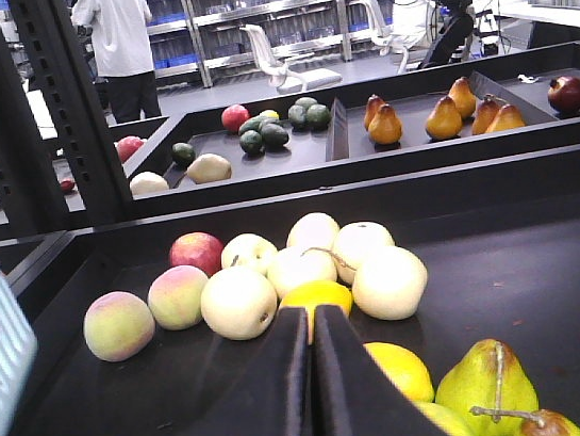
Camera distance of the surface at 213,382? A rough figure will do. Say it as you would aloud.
Fifty-six centimetres

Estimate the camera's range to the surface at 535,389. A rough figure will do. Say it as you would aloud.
Forty-six centimetres

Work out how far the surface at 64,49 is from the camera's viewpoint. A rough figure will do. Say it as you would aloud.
Seventy-nine centimetres

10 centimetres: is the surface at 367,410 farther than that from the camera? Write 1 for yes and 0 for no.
0

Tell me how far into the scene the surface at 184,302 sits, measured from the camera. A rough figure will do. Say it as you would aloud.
Sixty-four centimetres

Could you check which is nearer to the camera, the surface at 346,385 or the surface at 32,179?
The surface at 346,385

